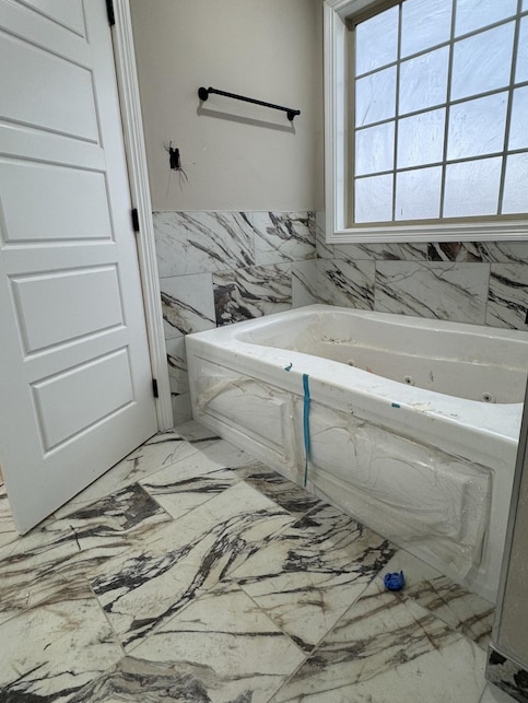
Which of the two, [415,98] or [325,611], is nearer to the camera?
[325,611]

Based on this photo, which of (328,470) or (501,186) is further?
(501,186)

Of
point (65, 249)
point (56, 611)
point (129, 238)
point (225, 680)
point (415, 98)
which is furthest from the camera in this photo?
point (415, 98)

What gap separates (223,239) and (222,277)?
21 cm

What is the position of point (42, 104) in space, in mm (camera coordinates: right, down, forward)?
(-790, -883, 1265)

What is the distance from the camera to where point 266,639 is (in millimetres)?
1019

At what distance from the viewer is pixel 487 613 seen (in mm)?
1058

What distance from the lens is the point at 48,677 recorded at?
0.96 meters

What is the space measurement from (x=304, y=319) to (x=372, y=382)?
1.06 metres

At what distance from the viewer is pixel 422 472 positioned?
1.11m

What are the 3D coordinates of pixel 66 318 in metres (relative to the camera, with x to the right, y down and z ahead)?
(-0.78, -0.14, 1.46)

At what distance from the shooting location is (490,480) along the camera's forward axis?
38.7 inches

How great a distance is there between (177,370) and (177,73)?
1469mm

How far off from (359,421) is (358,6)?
7.69 ft

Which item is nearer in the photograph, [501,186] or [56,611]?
[56,611]

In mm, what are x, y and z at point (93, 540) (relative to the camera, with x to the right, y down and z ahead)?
(-597, 652, 1363)

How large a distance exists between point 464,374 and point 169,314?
1.47 m

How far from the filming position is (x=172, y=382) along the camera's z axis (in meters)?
2.04

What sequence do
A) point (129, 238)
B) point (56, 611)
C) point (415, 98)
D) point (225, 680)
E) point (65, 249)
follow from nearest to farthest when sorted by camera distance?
point (225, 680), point (56, 611), point (65, 249), point (129, 238), point (415, 98)

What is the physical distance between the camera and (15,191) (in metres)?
1.23

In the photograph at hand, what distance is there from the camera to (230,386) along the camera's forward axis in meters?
1.75

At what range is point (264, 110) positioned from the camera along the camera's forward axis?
206cm

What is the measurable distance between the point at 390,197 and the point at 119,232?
162cm
